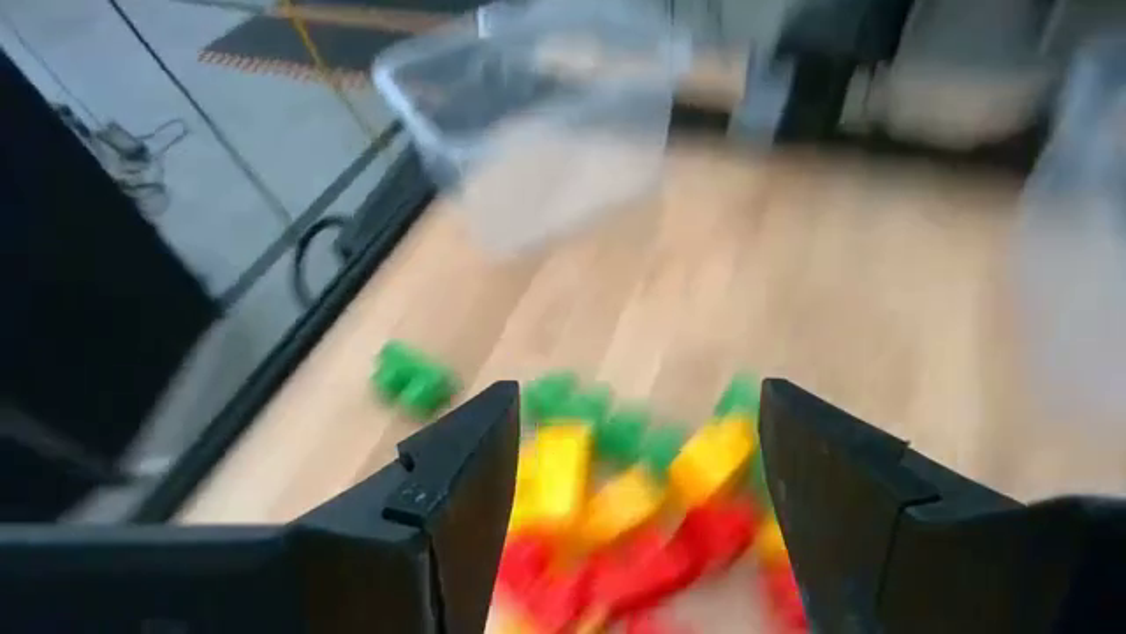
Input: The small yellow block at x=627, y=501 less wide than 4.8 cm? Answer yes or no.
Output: Yes.
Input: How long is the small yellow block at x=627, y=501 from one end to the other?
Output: Approx. 6.0 cm.
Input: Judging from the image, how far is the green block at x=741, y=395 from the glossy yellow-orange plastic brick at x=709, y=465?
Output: Approx. 9.3 cm.
